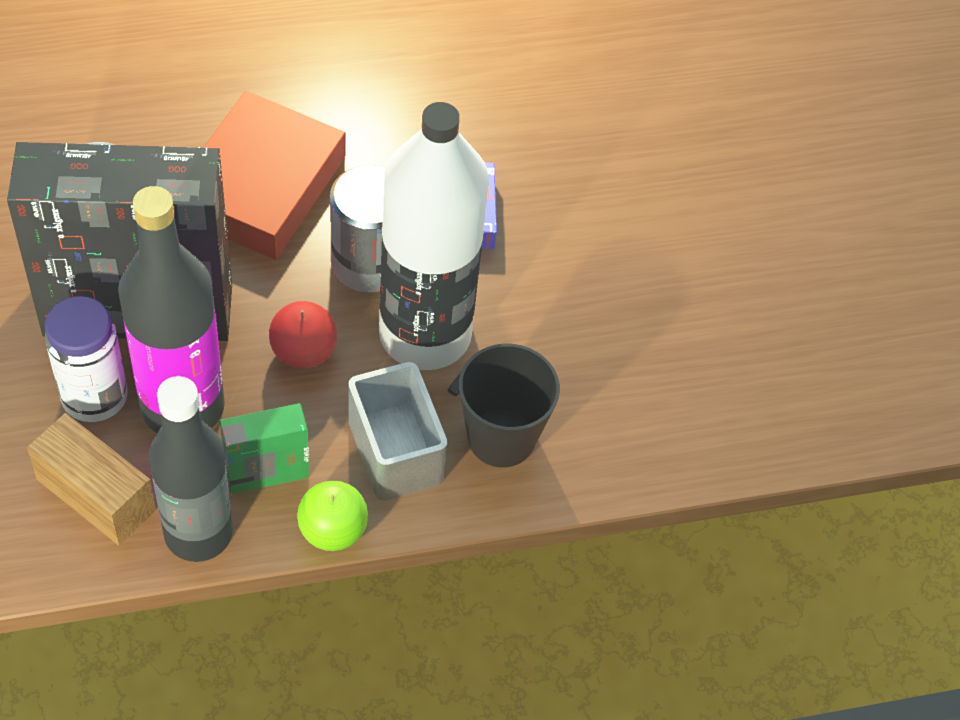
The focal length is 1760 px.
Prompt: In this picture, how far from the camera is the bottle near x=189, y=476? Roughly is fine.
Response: approximately 5 ft

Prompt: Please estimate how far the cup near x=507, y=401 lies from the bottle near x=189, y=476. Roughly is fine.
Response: approximately 1 ft

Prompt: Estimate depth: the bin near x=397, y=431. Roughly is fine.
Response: approximately 5 ft

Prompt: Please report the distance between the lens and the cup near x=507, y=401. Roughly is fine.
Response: approximately 5 ft

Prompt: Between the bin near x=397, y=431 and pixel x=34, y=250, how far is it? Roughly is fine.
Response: approximately 1 ft

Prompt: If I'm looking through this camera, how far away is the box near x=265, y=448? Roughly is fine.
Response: approximately 5 ft

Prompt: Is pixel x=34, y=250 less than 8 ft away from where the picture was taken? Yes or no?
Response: yes

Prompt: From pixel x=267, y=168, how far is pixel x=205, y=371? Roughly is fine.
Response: approximately 1 ft

